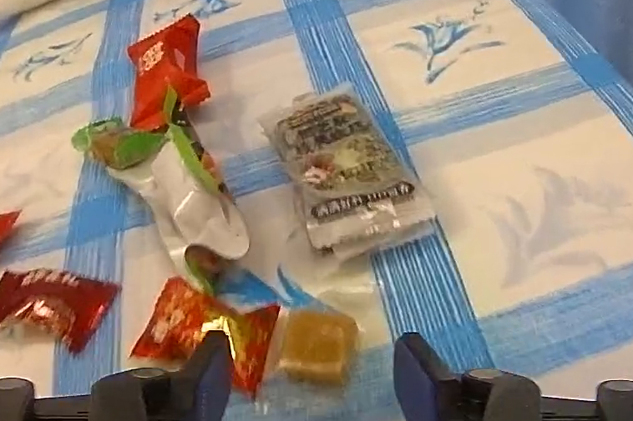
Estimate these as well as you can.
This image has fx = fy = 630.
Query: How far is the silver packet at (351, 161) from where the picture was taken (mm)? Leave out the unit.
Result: 226
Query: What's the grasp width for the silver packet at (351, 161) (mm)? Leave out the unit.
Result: 40
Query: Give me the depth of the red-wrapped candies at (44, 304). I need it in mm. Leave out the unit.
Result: 221
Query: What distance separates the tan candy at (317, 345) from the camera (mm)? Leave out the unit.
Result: 189
